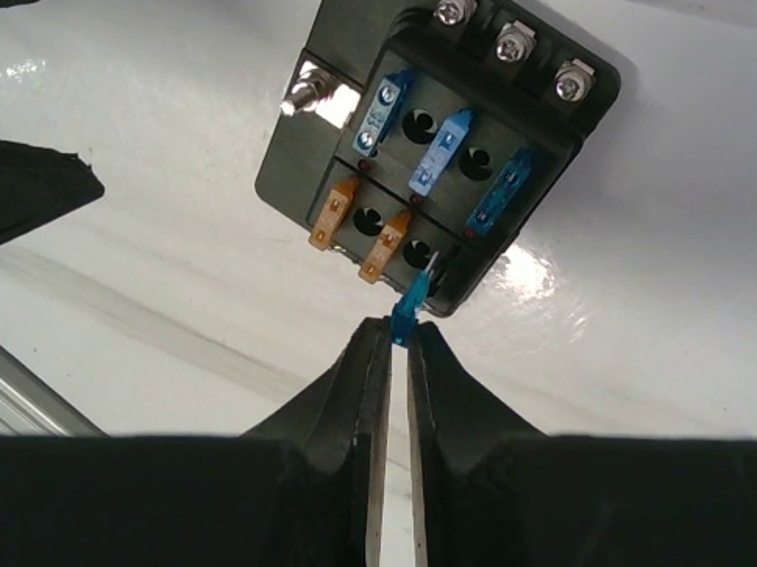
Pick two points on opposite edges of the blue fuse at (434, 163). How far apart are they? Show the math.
Real span ≈ 2.2 cm
Edge pixels: (417, 193), (466, 109)
Span in the image = √((466 − 417)² + (193 − 109)²) = 97 px
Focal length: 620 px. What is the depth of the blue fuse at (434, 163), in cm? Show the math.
Distance = focal length × real span ÷ span in the image = 620 × 2.2 ÷ 97 = 14.1 cm
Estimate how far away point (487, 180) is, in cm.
13.7
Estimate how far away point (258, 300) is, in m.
0.22
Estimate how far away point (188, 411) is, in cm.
27.4
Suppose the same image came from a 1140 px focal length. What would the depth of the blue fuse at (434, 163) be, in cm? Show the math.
Distance = focal length × real span ÷ span in the image = 1140 × 2.2 ÷ 97 = 25.9 cm
